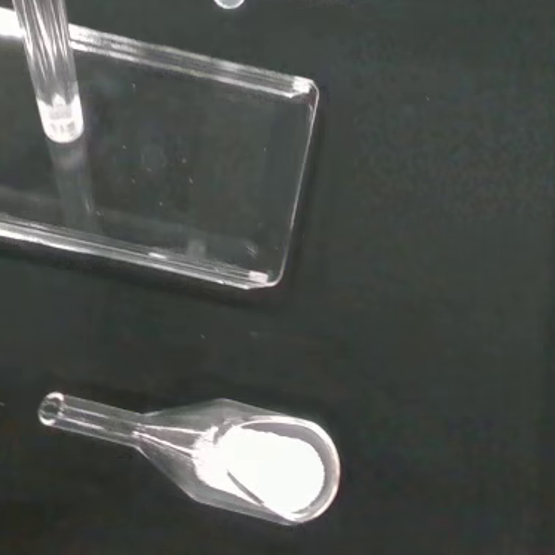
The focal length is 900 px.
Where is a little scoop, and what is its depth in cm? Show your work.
Position in the image: (247, 459)
Endpoints: (42, 404), (338, 485)
Span in pixels = sqrt((338 - 42)^2 + (485 - 404)^2) = 307 px
True span: about 10.9 cm
Distance from the camera = focal length * true span / span in pixels = 900 * 10.9 / 307 = 32.0 cm
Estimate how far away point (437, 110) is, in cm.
39.7
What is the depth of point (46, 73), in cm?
32.0
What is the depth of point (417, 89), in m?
0.400
